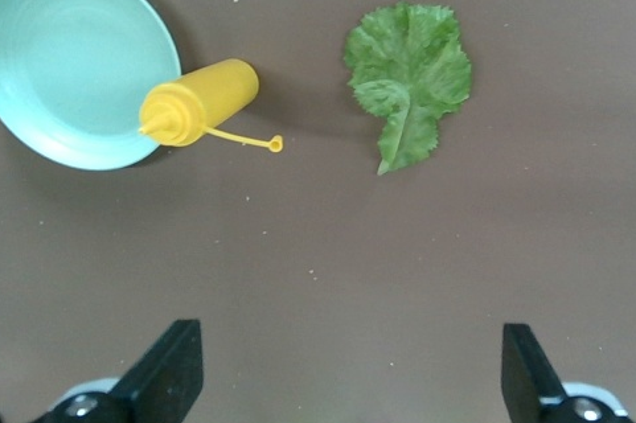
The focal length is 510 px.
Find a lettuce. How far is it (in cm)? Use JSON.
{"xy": [406, 60], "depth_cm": 48.4}
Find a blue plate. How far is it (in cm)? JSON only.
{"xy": [72, 48], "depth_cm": 49.5}
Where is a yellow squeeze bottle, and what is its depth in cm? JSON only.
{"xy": [185, 107], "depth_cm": 35.9}
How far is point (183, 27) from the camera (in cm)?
49.0
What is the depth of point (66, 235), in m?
0.567
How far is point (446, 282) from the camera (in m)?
0.566
